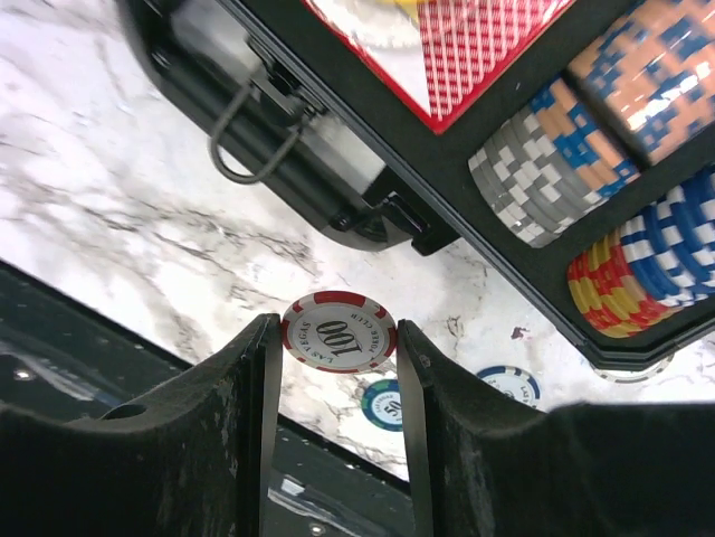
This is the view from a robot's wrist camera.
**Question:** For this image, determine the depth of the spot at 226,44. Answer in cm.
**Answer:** It's 18.3cm away.

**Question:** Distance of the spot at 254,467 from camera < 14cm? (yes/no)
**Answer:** Yes.

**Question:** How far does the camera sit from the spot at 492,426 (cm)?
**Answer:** Estimated at 4.0cm.

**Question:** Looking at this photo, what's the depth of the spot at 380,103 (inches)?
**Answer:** 5.3in, roughly.

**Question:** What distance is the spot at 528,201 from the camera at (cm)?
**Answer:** The camera is 12.7cm from the spot at 528,201.

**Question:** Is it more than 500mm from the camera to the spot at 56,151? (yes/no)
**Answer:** No.

